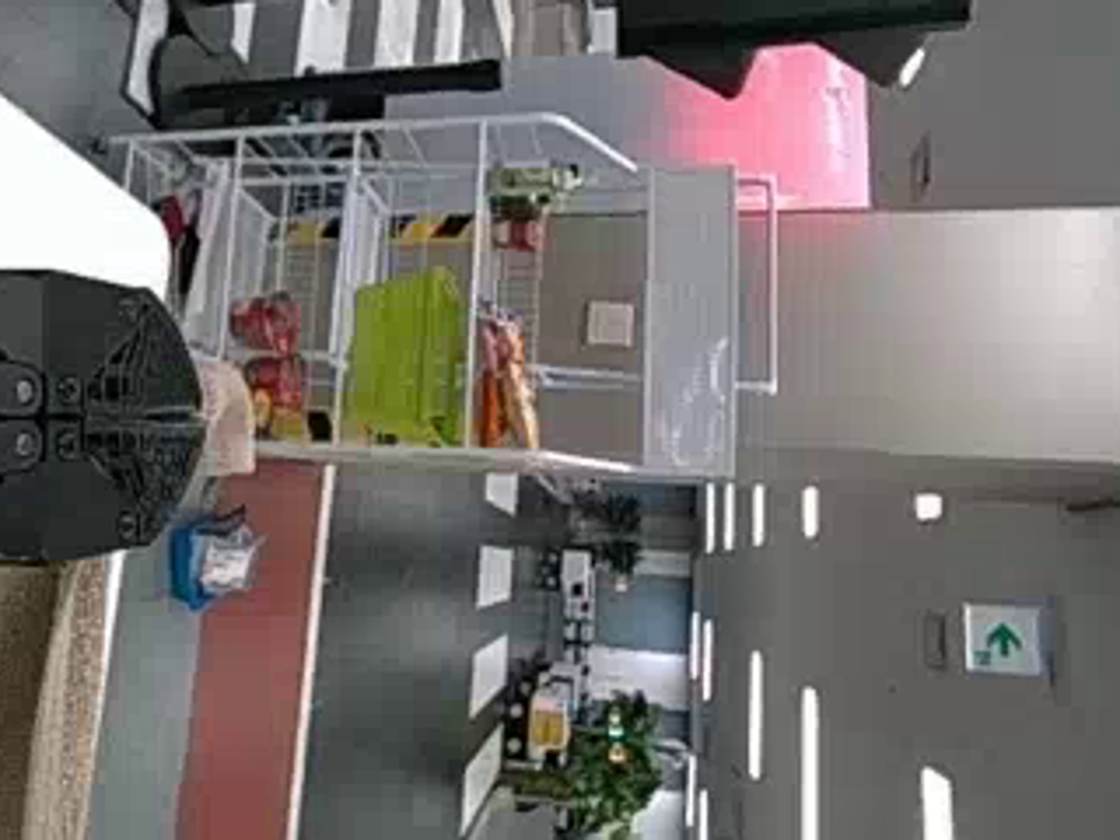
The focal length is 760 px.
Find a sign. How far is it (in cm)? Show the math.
Location: (1002, 624)
Edge pixels: (1002, 672), (1006, 605)
Size in pixels = sqrt((1006 - 1002)**2 + (672 - 605)**2) = 67 px
Physical size ~ 22.8 cm
Depth = focal length * physical size / size in pixels = 760 * 22.8 / 67 = 258.6 cm
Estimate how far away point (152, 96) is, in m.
1.970
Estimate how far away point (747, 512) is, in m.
9.024
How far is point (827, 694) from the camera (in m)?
5.452
